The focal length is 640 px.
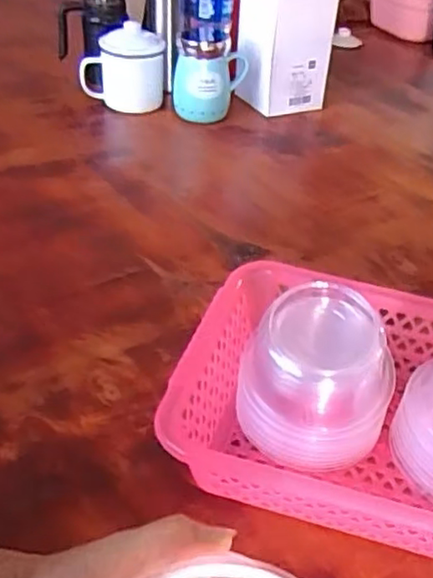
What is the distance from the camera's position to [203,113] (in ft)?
3.13

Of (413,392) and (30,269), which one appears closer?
(413,392)

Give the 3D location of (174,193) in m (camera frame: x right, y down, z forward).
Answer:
(-0.051, -0.121, 0.803)

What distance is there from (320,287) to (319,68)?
625mm

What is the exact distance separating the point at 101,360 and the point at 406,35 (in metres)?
1.22

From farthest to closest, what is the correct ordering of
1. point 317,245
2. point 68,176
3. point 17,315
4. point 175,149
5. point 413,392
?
1. point 175,149
2. point 68,176
3. point 317,245
4. point 17,315
5. point 413,392

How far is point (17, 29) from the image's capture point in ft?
4.08

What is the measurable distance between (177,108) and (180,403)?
2.073 ft

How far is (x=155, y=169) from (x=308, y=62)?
1.047ft

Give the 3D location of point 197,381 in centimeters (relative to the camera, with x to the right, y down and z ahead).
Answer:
(-1.2, 6.6, 46.2)

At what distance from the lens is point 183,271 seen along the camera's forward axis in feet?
2.19

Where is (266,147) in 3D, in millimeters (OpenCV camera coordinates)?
(73, -206, 918)

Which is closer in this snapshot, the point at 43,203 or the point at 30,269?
the point at 30,269

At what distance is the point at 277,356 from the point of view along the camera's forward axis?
46.0 cm

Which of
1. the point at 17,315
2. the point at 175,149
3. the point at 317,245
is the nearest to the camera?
the point at 17,315

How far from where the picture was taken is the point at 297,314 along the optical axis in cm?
46.5

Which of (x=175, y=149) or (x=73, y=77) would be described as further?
(x=73, y=77)

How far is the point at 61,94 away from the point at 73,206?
13.01 inches

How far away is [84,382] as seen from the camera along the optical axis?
21.44 inches

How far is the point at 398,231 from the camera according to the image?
0.76 metres

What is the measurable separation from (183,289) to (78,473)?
224 millimetres

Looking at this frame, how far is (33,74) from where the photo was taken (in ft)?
3.51

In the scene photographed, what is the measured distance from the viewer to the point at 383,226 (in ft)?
2.54
